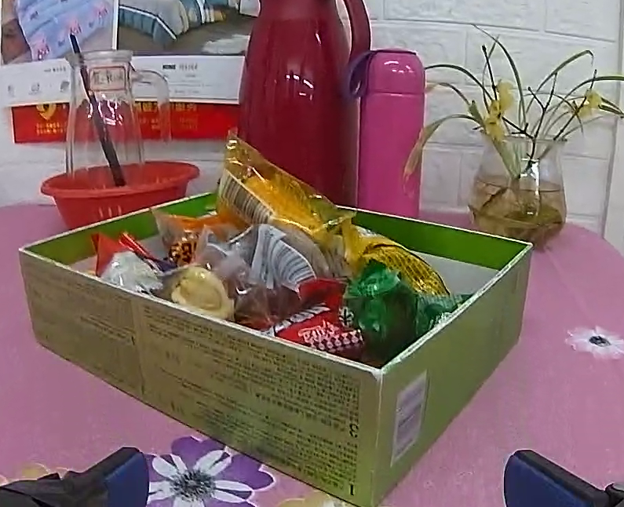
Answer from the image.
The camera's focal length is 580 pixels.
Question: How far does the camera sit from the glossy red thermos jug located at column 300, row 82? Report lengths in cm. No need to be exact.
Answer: 59 cm

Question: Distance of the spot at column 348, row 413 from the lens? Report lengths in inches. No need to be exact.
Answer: 9 in

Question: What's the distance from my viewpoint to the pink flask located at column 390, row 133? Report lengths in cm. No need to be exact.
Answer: 54 cm

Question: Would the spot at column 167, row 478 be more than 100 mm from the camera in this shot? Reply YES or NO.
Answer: YES

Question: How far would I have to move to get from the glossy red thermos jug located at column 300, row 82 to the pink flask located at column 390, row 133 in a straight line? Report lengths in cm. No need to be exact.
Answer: 12 cm

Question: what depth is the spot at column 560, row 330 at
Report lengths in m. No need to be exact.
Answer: 0.39 m

